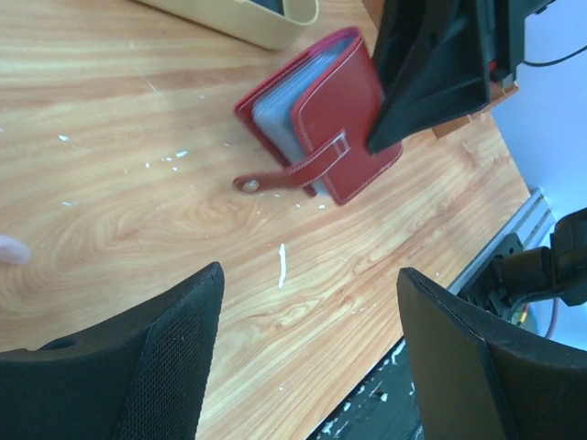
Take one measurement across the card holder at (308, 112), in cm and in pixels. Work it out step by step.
Real span ≈ 8.7 cm
Opposite edges: (281, 68), (331, 196)
Apparent span = √((331 - 281)² + (196 - 68)²) = 137 px
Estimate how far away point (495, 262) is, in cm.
49.2
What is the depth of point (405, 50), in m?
0.250
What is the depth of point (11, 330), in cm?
18.4
